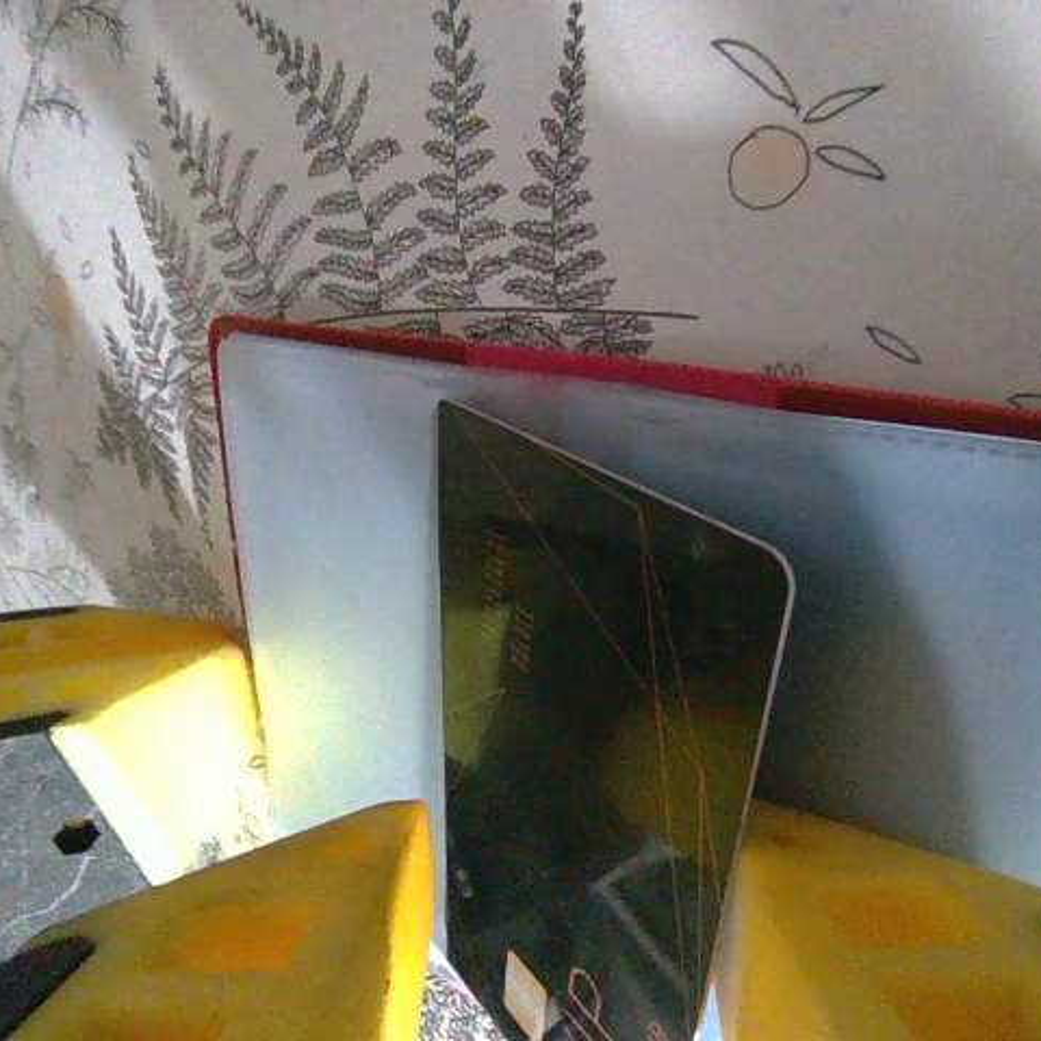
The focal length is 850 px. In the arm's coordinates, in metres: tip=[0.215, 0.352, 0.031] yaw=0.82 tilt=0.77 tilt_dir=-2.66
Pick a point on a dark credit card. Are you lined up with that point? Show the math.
Dark credit card: pixel (595, 740)
Going straight down, the gripper lands at: (577, 836)
Gap right in the picture ≈ 0.003 m
Gap up in the picture ≈ 0.012 m
Picture right, in the arm's axes = (cos(yaw), sin(yaw)) = (cos(0.82), sin(0.82)) = (0.682, 0.731)
Picture up, in the arm's axes = (-sin(yaw), cos(yaw)) = (-0.731, 0.682)
Move = gap right × picture right + gap up × picture up = 0.003 × (0.682, 0.731) + 0.012 × (-0.731, 0.682) = (-0.007, 0.010) m
Target = tip + move = (0.215, 0.352) + (-0.007, 0.010) = (0.208, 0.362) m
Distance to move = √((-0.007)² + 0.010²) = 0.012 m
Lined up (within 0.02 m)? 0.012 < 0.02, so yes
